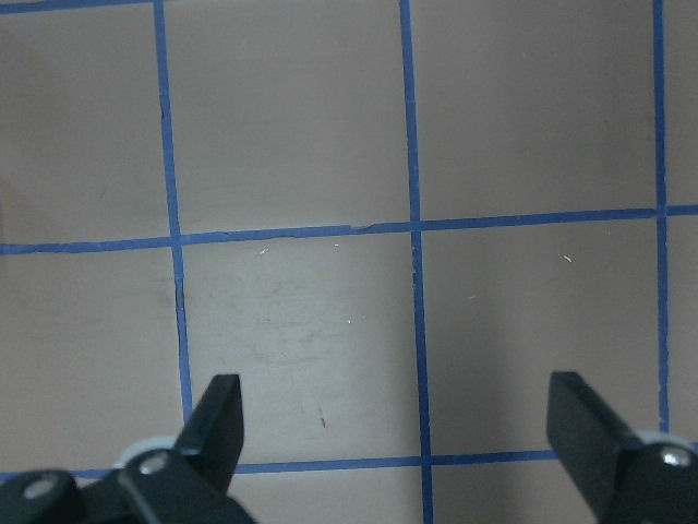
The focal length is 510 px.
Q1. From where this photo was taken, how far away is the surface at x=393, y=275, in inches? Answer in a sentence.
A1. Along the camera's viewing axis, the surface at x=393, y=275 is 19.8 inches out.

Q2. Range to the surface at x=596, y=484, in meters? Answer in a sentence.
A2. The estimated depth of the surface at x=596, y=484 from the camera is 0.114 meters.

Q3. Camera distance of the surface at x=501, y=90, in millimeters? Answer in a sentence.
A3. In camera coordinates, the surface at x=501, y=90 has a depth of 490 millimeters.

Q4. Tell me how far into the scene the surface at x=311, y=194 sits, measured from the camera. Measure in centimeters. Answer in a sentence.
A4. The surface at x=311, y=194 appears at a camera distance of 50.1 centimeters.

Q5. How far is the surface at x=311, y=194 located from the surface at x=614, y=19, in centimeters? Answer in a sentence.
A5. A string stretched from the surface at x=311, y=194 to the surface at x=614, y=19 would measure 33.4 centimeters.

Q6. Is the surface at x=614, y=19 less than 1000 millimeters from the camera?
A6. yes

